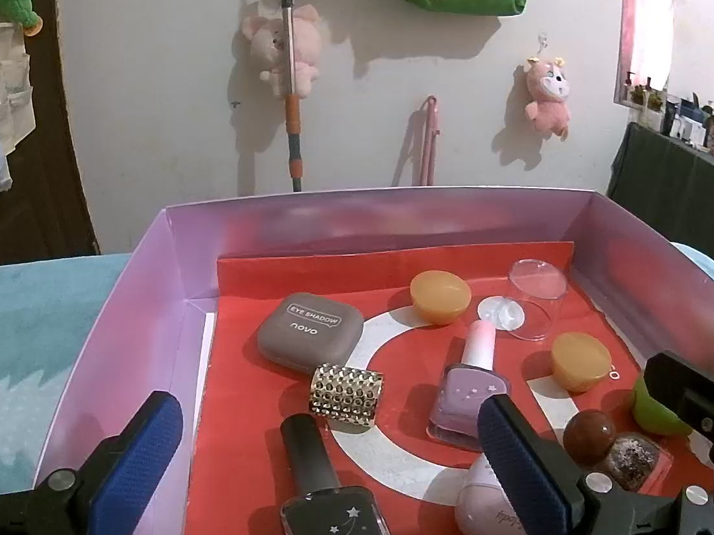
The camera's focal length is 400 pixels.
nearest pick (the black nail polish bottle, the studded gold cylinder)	the black nail polish bottle
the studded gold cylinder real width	3.0 centimetres
